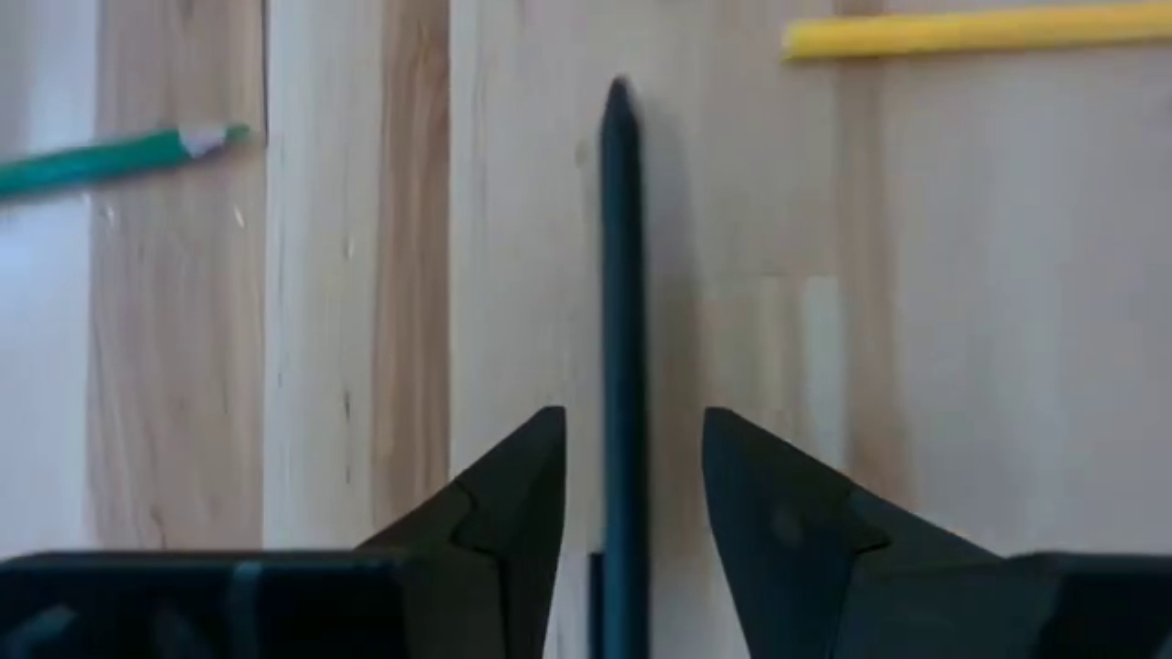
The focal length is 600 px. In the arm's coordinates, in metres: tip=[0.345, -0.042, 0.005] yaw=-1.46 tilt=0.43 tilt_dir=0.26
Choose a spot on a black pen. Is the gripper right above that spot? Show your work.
Black pen: at (621, 332)
Going straight down, the gripper lands at: (643, 428)
Offset right in the image ≈ -0.005 m
Offset up in the image ≈ 0.021 m
Image right, in the arm's axes = (cos(yaw), sin(yaw)) = (cos(-1.46), sin(-1.46)) = (0.111, -0.994)
Image up, in the arm's axes = (-sin(yaw), cos(yaw)) = (0.994, 0.111)
Move = offset right × image right + offset up × image up = -0.005 × (0.111, -0.994) + 0.021 × (0.994, 0.111) = (0.020, 0.007) m
New position = tip + move = (0.345, -0.042) + (0.020, 0.007) = (0.365, -0.035) m
Length of the move = √(0.020² + 0.007²) = 0.021 m
Lined up (within 0.02 m)? 0.021 ≥ 0.02, so no
